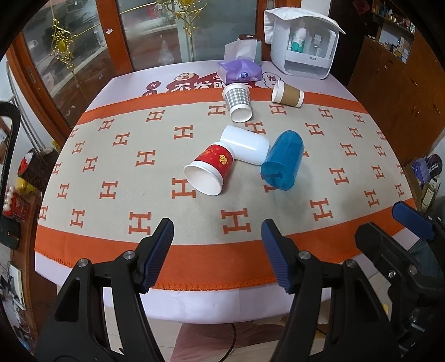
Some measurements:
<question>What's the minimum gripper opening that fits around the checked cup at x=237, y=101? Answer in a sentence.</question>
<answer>The checked cup at x=237, y=101 measures 2.5 in across.</answer>
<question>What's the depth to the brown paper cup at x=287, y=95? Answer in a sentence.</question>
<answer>Along the camera's viewing axis, the brown paper cup at x=287, y=95 is 17.3 in out.</answer>
